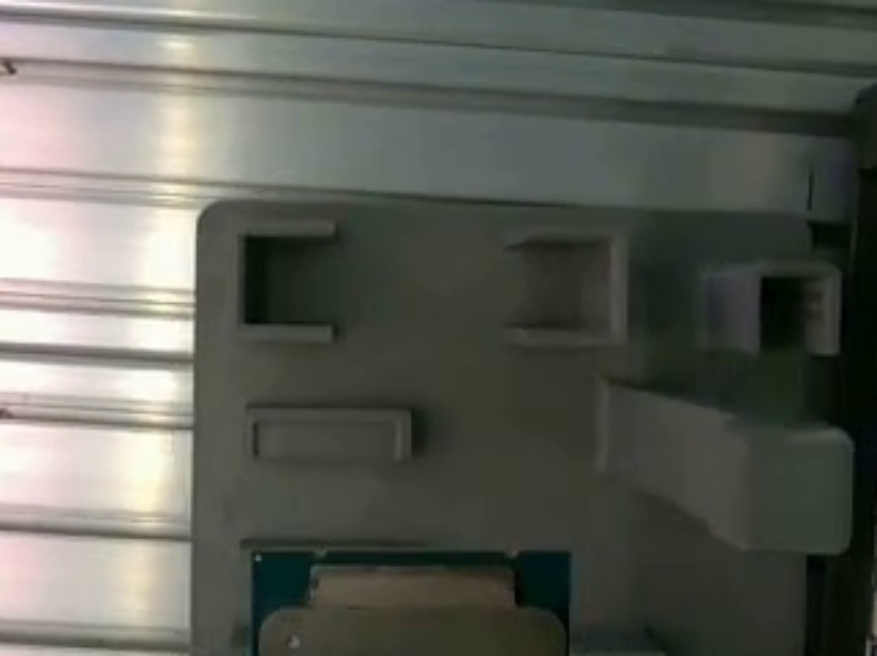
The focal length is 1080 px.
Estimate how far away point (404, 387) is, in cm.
37.6
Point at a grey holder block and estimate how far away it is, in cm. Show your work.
Location: (769, 483)
Opposite edges: (710, 531), (735, 414)
Apparent size = sqrt((735 - 710)^2 + (531 - 414)^2) = 120 px
True size ≈ 2.8 cm
Depth = focal length * true size / apparent size = 1080 * 2.8 / 120 = 25.2 cm
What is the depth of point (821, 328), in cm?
34.5
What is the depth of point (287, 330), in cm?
33.6
